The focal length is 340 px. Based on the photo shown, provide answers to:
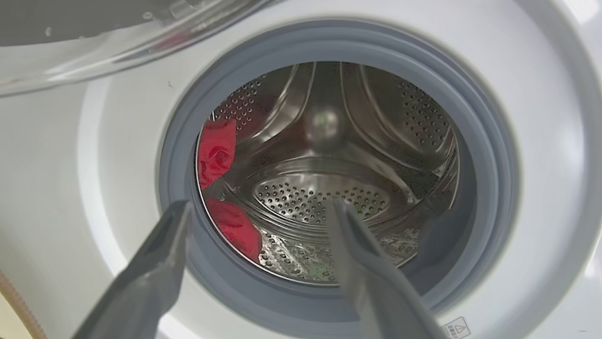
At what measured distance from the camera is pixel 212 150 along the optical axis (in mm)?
472

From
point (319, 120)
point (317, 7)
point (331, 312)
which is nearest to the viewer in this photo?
point (317, 7)

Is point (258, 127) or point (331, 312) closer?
point (331, 312)

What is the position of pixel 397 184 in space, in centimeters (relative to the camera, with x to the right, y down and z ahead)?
(19.9, 3.4, 74.6)

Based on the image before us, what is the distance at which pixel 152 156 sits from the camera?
13.76 inches

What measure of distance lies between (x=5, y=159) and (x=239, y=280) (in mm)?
301

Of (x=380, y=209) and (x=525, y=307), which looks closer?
(x=525, y=307)

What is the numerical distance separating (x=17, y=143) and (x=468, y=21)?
44.2cm

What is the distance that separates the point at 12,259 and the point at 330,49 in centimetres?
45.8

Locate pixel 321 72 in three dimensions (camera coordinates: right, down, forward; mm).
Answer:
(37, -183, 672)

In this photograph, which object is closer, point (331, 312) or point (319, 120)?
point (331, 312)

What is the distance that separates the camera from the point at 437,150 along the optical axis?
68.9 cm

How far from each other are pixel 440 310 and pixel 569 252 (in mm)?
132

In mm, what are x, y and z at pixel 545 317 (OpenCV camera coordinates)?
(238, 145, 346)

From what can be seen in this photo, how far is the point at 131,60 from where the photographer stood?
0.32m

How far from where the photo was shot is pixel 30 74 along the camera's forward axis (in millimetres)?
309

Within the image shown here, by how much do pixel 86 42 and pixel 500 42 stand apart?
345 millimetres

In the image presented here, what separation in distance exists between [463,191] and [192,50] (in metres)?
0.29

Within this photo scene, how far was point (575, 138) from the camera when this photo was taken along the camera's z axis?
30.4 cm

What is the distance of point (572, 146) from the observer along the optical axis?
0.31 m

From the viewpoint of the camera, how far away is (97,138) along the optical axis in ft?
1.13

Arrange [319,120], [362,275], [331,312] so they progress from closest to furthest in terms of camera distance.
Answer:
[362,275], [331,312], [319,120]

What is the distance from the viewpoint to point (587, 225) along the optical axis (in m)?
0.32
